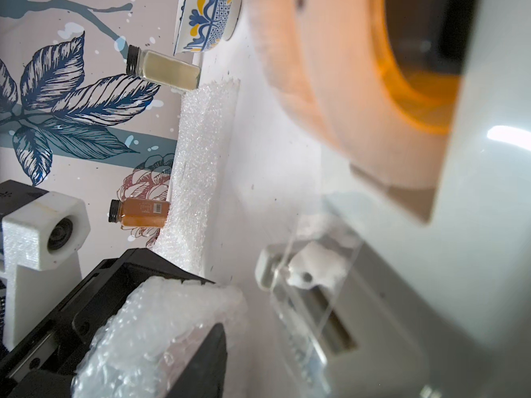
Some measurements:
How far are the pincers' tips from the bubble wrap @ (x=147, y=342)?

The Euclidean distance from the gripper fingertips to the bubble wrap @ (x=147, y=342) is 5.6 centimeters.

